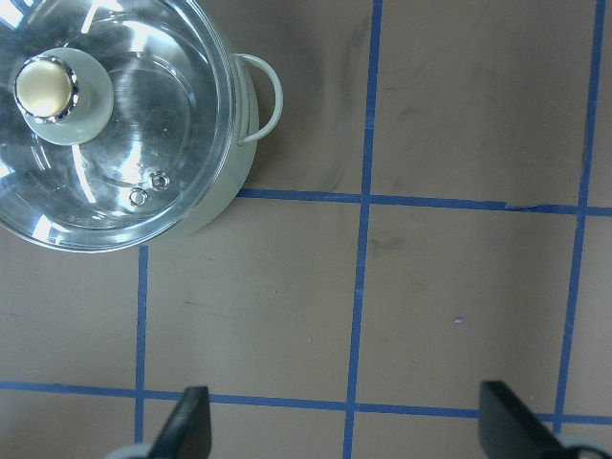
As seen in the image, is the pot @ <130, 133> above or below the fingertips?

above

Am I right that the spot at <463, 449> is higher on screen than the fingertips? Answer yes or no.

no

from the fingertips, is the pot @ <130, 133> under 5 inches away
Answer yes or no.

no

